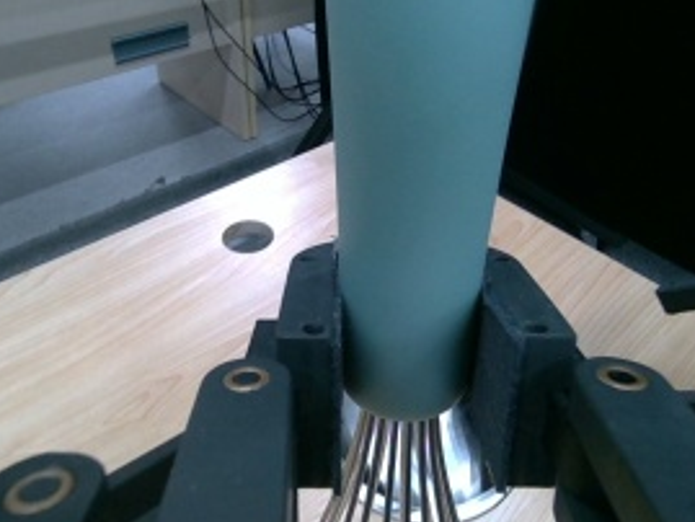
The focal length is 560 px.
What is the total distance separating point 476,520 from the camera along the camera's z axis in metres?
0.351

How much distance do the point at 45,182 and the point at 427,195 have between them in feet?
5.699

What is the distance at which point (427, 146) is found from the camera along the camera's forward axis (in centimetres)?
6.9

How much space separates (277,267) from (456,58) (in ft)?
1.492

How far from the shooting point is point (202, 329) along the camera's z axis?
17.85 inches

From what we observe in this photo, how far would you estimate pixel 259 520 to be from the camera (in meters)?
0.050

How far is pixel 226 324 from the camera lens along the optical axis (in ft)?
1.501

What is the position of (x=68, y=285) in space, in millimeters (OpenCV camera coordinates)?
(-242, 21, 481)

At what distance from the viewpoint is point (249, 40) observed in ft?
5.186

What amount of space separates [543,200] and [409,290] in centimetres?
147.5

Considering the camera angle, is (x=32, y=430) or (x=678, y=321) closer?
(x=32, y=430)

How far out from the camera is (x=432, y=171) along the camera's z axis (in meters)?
0.071

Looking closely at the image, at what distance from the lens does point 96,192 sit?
1.536 meters

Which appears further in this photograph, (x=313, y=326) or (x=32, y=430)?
(x=32, y=430)

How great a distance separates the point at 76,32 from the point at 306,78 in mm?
827

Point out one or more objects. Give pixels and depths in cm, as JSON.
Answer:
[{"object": "teal handle", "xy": [427, 169], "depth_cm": 7.1}]

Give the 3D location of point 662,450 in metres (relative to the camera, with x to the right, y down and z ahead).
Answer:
(0.032, 0.020, 0.058)

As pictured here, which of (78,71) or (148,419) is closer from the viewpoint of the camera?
(148,419)
